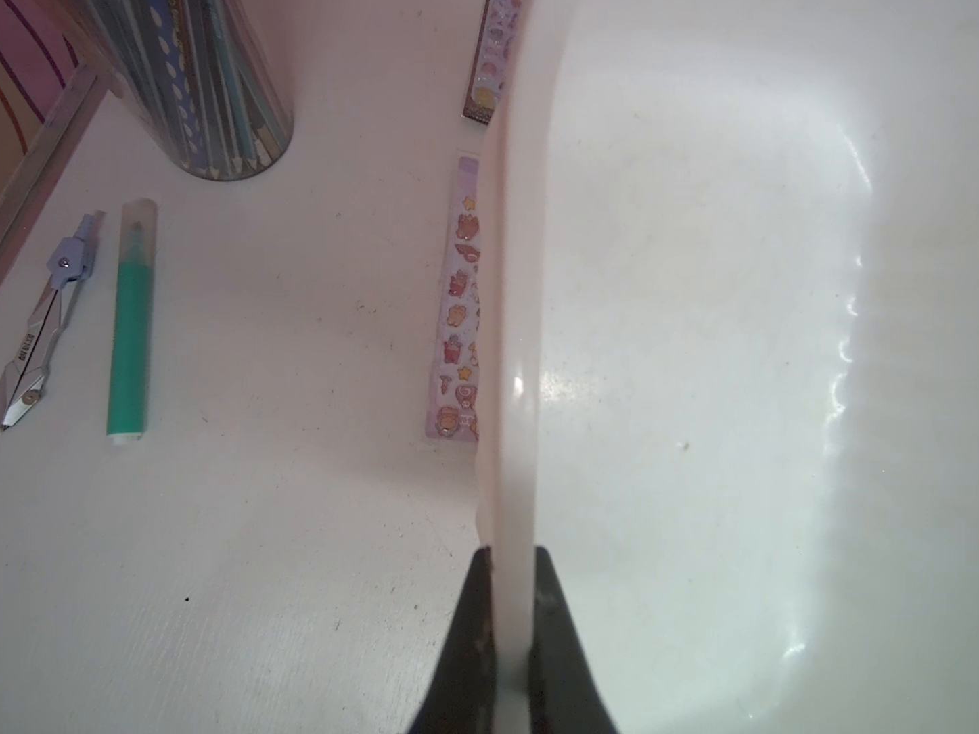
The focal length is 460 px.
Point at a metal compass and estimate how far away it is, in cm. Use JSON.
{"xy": [48, 330], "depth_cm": 26.3}
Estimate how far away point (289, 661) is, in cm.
25.0
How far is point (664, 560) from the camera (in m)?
0.153
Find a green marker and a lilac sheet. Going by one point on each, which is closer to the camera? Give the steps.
Green marker: at (132, 315), depth ≈ 27.0 cm
Lilac sheet: at (459, 302), depth ≈ 31.4 cm
Depths: 27.0 < 31.4
Closer to the camera: green marker
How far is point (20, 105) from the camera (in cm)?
30.9
